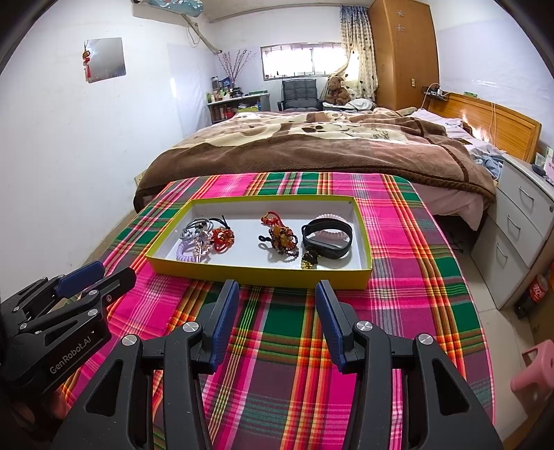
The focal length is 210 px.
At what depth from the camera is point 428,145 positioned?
0.776 meters

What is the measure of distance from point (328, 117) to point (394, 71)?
118.4 centimetres

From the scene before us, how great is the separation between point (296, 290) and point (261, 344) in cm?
7.3

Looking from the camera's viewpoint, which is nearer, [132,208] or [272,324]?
[272,324]

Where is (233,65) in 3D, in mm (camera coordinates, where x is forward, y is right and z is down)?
(2302, -594, -2365)

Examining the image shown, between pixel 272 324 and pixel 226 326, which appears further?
pixel 272 324

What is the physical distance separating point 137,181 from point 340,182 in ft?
5.541

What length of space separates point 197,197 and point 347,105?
2507mm

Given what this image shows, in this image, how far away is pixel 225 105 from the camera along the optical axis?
8.025ft

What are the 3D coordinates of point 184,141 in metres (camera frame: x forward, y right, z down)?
(1.010, -0.498, -0.496)

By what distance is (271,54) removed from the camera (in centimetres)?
219.9

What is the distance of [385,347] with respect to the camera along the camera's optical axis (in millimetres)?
62

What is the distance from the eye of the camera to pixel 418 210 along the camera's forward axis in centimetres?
31.9

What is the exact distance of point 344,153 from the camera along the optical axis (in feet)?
2.433

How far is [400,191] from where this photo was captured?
1.221 ft

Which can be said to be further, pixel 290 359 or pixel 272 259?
pixel 272 259

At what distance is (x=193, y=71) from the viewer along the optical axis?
6.178 feet
